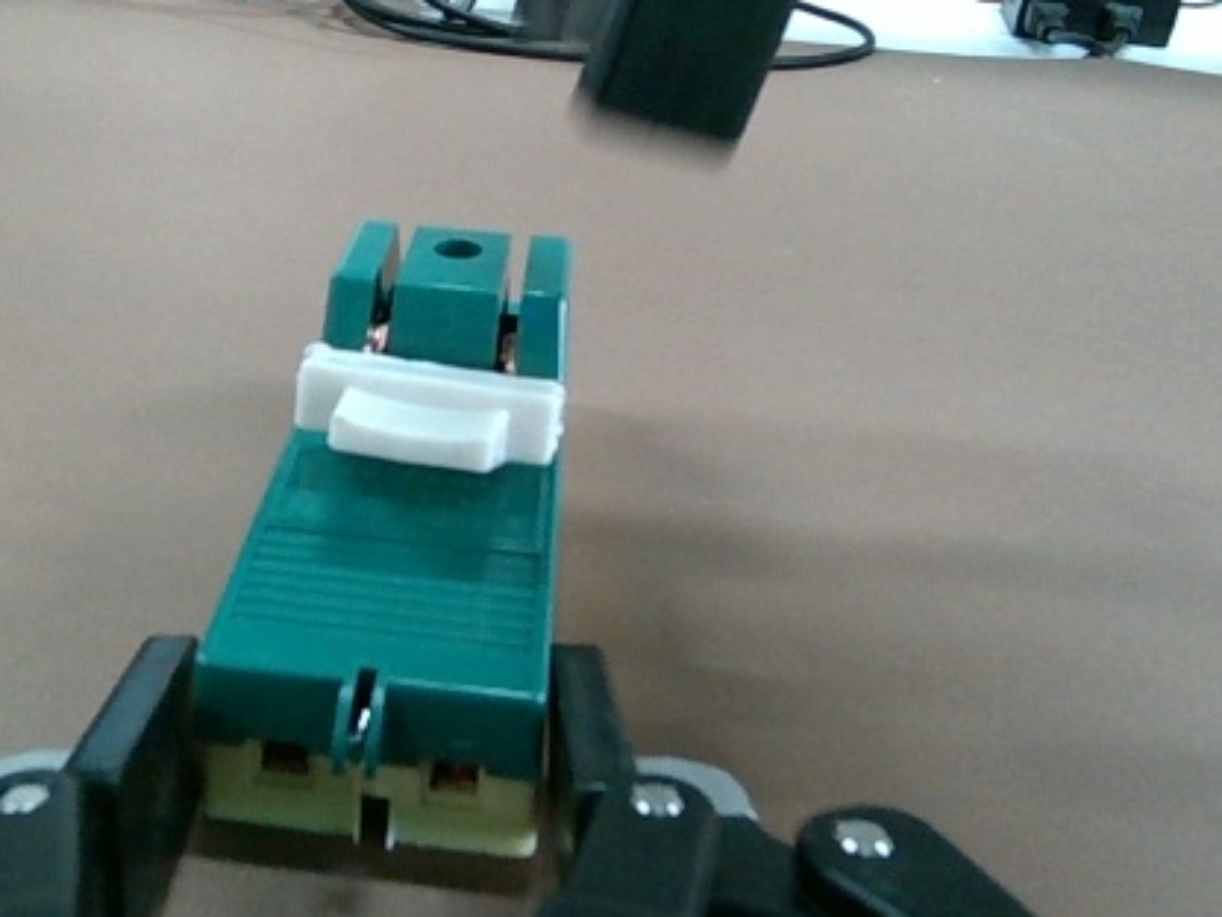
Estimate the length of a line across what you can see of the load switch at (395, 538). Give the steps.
Real size ≈ 4.3 cm
Endpoints: (250, 530), (555, 548)
Size in the image = sqrt((555 - 250)^2 + (548 - 530)^2) = 306 px
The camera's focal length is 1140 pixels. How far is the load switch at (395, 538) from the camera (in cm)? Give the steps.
Distance = focal length * real size / size in the image = 1140 * 4.3 / 306 = 16.0 cm
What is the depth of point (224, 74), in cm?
49.1
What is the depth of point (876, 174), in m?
0.410
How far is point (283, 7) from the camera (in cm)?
61.2
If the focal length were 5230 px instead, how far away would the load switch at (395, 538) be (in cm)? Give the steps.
Distance = focal length * real size / size in the image = 5230 * 4.3 / 306 = 73.5 cm
